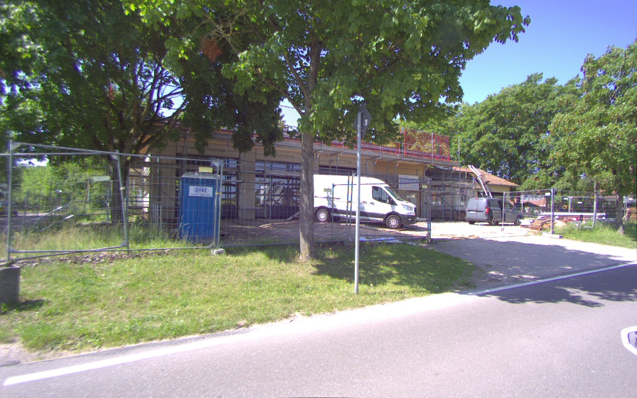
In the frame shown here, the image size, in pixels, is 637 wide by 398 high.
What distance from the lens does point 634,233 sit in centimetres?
1526

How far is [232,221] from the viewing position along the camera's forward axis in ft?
59.3

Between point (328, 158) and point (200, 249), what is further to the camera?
point (328, 158)

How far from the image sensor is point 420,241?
10.3m

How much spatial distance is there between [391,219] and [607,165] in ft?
35.6

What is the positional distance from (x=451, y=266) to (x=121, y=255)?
6805mm

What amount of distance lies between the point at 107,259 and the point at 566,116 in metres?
18.5

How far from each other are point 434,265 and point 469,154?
1468 inches

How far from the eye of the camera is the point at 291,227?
49.6 feet

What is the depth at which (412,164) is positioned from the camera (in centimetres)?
2784

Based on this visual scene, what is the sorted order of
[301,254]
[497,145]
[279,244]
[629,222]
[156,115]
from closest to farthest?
[301,254], [279,244], [156,115], [629,222], [497,145]

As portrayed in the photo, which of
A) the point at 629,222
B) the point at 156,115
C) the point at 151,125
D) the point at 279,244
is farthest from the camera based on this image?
the point at 629,222

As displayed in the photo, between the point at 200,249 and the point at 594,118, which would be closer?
the point at 200,249

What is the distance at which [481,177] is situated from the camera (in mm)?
30125

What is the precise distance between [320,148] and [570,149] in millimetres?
12656

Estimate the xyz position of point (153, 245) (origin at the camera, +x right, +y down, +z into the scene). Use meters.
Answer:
(-3.51, 0.88, 6.83)

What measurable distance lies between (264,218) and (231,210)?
209 cm

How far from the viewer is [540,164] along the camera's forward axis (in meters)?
42.0

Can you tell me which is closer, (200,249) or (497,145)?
(200,249)

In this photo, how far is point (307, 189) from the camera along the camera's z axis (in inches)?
277

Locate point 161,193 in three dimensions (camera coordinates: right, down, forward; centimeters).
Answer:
(-852, -40, 1740)

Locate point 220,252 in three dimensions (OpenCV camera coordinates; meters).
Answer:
(-2.11, 1.04, 6.89)

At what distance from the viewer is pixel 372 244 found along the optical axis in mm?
8710
